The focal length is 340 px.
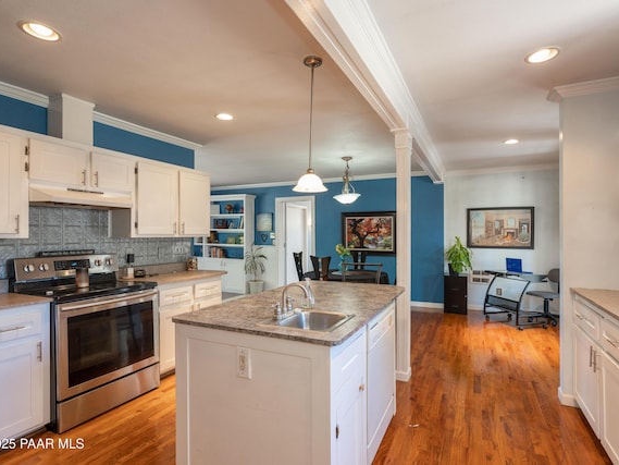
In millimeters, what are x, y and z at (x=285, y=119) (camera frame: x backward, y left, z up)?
(-3310, 226, 1093)

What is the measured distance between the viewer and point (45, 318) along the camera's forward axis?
2.38 metres

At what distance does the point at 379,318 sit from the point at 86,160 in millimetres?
2668

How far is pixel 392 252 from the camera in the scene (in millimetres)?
6150

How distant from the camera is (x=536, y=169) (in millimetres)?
5304

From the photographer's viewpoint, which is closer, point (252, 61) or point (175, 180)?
point (252, 61)

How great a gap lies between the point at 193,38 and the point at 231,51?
0.74ft

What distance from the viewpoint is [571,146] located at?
2483 mm

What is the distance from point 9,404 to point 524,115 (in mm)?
4539

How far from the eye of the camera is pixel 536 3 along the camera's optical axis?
5.22 feet

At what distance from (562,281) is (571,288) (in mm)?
78

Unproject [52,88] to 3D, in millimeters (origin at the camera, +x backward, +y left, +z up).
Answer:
(-2683, 1944, 1091)

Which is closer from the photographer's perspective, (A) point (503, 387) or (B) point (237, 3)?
(B) point (237, 3)

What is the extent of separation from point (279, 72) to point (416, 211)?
4374 mm

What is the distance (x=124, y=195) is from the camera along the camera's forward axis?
3.21 meters

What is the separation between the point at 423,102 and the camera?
9.33 ft

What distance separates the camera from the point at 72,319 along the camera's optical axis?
245 centimetres

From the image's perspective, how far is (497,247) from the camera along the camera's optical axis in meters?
5.60

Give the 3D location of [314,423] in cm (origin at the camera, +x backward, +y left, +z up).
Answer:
(-143, -3, -80)

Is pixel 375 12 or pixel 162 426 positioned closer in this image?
pixel 375 12

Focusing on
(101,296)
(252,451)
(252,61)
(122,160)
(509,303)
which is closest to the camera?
(252,451)

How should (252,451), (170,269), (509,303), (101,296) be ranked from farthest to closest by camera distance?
(509,303), (170,269), (101,296), (252,451)

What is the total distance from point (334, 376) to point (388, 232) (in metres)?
5.00
